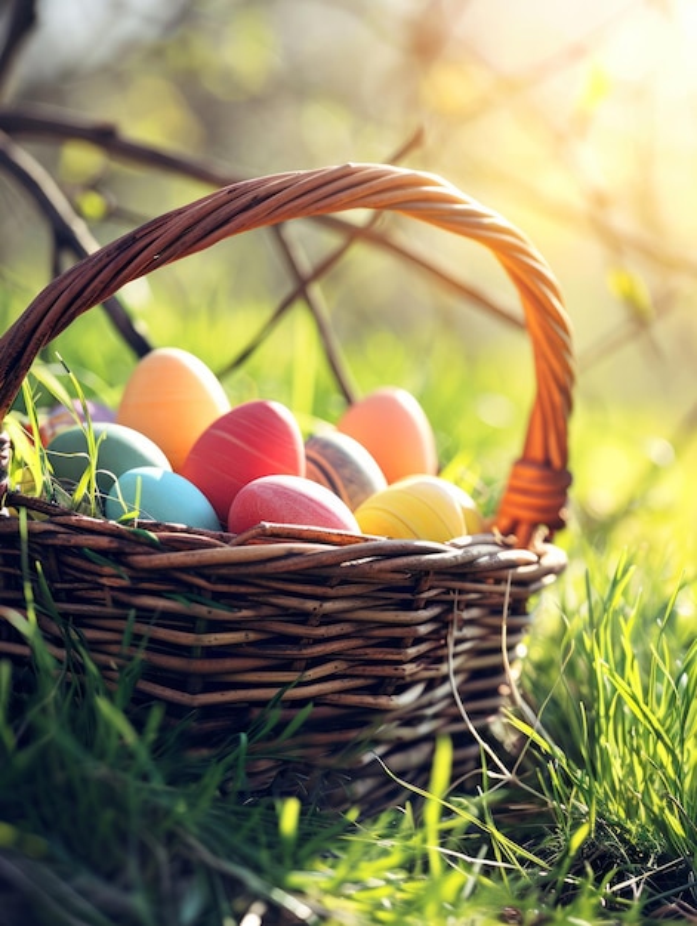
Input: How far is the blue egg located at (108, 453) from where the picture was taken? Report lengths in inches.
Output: 25.8
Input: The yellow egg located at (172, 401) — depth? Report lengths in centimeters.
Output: 71.1
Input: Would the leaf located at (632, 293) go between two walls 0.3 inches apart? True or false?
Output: false
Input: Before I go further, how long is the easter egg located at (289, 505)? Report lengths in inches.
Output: 2.0
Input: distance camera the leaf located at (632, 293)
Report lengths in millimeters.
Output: 882
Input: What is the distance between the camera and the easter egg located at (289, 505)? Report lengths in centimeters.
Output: 62.8
